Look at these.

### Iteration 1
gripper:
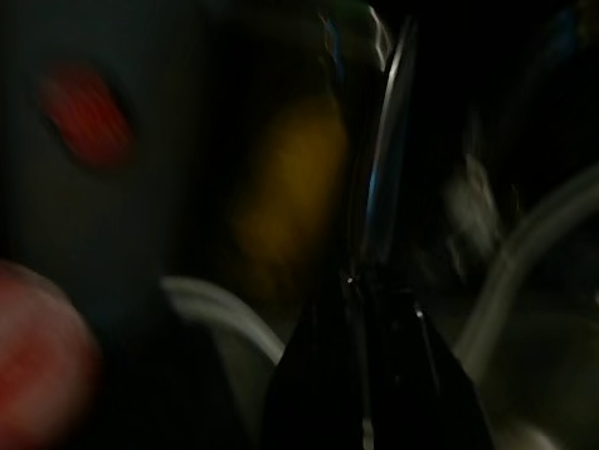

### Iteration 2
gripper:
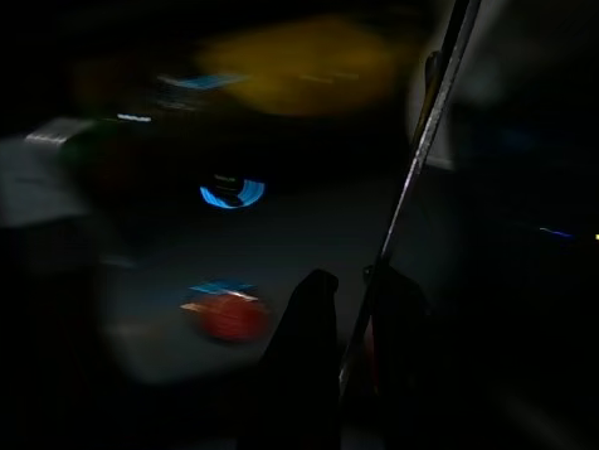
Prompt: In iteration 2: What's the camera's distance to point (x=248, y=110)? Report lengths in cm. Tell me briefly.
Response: Its depth is about 42.0cm.

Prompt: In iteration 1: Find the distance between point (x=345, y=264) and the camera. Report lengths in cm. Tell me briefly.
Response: I'd say 11.2cm.

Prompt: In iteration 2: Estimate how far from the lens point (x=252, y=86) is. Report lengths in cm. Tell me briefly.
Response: Looks like 41.6cm.

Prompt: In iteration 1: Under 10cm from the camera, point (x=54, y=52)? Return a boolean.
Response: False

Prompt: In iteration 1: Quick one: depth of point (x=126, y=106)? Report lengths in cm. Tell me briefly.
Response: Around 26.5cm.

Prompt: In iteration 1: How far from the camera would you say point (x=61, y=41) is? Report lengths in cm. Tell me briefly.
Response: Depth: 23.5cm.

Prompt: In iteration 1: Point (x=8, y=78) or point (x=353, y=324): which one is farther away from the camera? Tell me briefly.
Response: Point (x=8, y=78) is deeper.

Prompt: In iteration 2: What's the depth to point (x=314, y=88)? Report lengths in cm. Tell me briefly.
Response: That's 41.4cm.

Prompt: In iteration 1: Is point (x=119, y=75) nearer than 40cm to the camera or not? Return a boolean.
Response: True

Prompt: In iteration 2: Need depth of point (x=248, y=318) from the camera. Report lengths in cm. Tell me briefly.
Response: Around 35.5cm.

